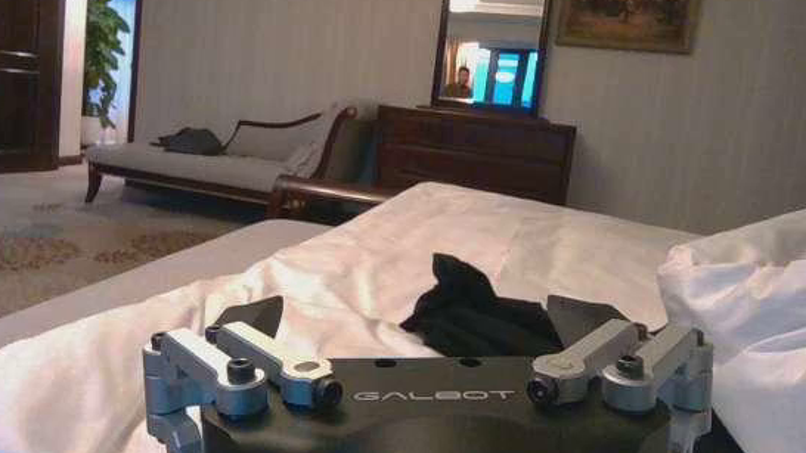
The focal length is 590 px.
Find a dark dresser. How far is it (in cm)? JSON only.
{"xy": [518, 155], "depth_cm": 329.2}
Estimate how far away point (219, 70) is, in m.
4.282
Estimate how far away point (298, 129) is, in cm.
409.8
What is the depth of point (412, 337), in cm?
66.6
